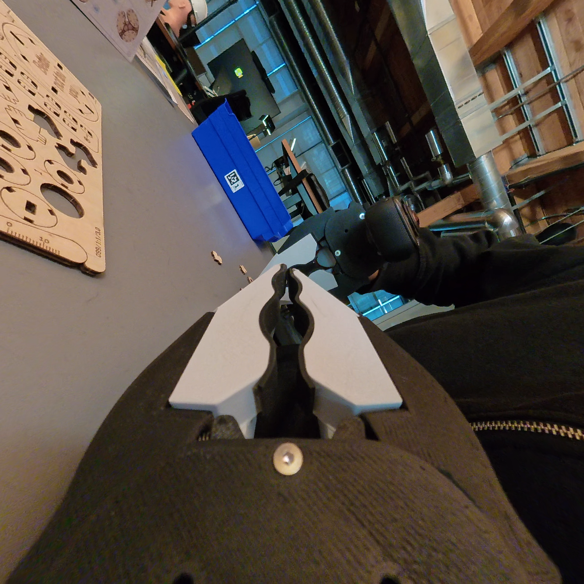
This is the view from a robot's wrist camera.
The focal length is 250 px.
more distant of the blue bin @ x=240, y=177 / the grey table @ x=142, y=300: blue bin
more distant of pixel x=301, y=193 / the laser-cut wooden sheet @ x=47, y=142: pixel x=301, y=193
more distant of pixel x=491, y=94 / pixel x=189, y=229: pixel x=491, y=94
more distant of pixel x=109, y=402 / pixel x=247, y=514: pixel x=109, y=402
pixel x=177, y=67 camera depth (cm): 205.3
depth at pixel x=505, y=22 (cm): 197.6
